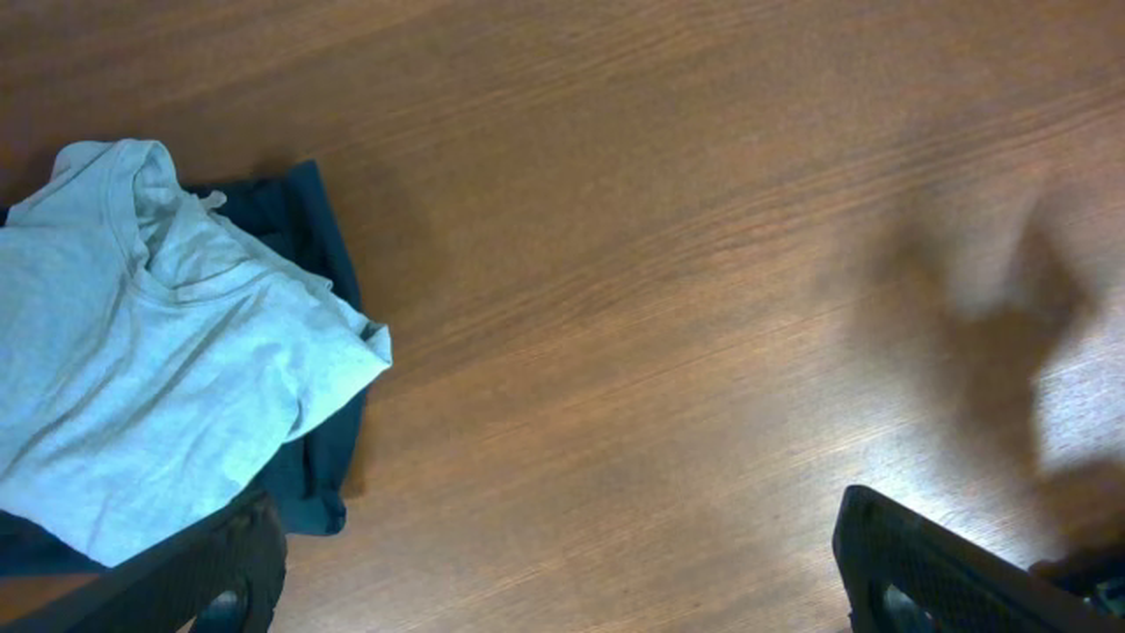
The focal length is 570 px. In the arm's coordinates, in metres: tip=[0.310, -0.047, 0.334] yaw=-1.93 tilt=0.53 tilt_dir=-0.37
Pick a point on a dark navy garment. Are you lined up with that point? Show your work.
Dark navy garment: pixel (329, 238)
Where the gripper would land: (561, 396)
Gap right in the picture ≈ -0.167 m
Gap up in the picture ≈ 0.114 m
Picture right, in the arm's axes = (cos(yaw), sin(yaw)) = (cos(-1.93), sin(-1.93)) = (-0.352, -0.936)
Picture up, in the arm's axes = (-sin(yaw), cos(yaw)) = (0.936, -0.352)
Move = gap right × picture right + gap up × picture up = -0.167 × (-0.352, -0.936) + 0.114 × (0.936, -0.352) = (0.165, 0.116) m
Target = tip + move = (0.310, -0.047) + (0.165, 0.116) = (0.475, 0.069) m
Distance to move = √(0.165² + 0.116²) = 0.202 m
Lined up (within 0.02 m)? 0.202 ≥ 0.02, so no
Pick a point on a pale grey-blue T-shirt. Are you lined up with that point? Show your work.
Pale grey-blue T-shirt: pixel (159, 334)
Where the gripper would land: (561, 396)
Gap right in the picture ≈ -0.241 m
Gap up in the picture ≈ 0.041 m
Picture right, in the arm's axes = (cos(yaw), sin(yaw)) = (cos(-1.93), sin(-1.93)) = (-0.352, -0.936)
Picture up, in the arm's axes = (-sin(yaw), cos(yaw)) = (0.936, -0.352)
Move = gap right × picture right + gap up × picture up = -0.241 × (-0.352, -0.936) + 0.041 × (0.936, -0.352) = (0.123, 0.211) m
Target = tip + move = (0.310, -0.047) + (0.123, 0.211) = (0.433, 0.164) m
Distance to move = √(0.123² + 0.211²) = 0.244 m
Lined up (within 0.02 m)? 0.244 ≥ 0.02, so no
